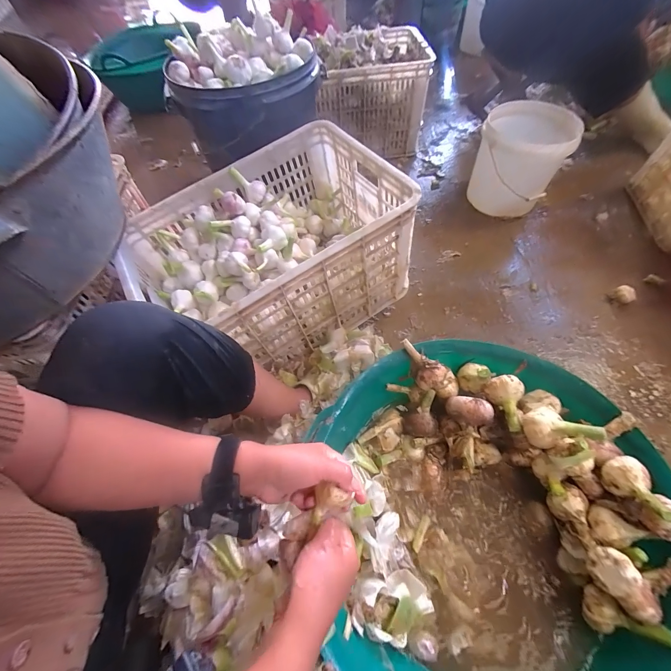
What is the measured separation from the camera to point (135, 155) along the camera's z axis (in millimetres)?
1372

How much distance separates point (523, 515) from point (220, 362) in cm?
54.8

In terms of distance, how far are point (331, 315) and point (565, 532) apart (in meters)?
0.543

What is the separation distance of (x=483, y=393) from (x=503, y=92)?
4.486ft

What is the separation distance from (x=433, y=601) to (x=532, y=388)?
387 mm

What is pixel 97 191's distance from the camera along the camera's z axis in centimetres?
49.4

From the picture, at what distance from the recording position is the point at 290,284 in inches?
20.67

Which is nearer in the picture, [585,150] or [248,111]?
[248,111]

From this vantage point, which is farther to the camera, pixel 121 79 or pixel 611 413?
pixel 121 79

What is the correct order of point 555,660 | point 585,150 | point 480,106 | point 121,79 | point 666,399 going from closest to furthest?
point 555,660 → point 666,399 → point 585,150 → point 480,106 → point 121,79

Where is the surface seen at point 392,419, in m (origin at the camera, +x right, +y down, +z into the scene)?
(0.111, 0.163, 0.602)

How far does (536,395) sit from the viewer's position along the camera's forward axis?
0.554 metres

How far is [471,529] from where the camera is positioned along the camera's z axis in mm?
511

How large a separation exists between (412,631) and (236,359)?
0.483 metres

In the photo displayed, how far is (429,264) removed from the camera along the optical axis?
2.969ft

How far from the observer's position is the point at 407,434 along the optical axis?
586mm

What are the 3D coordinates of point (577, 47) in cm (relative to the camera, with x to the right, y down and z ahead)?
(95.6, -113.7, 122.4)

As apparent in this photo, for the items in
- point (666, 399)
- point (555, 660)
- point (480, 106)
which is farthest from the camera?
point (480, 106)

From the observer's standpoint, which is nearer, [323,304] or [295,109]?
[323,304]

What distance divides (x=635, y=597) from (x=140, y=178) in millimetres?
1845

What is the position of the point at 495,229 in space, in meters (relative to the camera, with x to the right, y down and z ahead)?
(0.504, -0.336, 0.978)

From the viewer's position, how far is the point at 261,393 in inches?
20.79

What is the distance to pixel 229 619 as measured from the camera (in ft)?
1.118
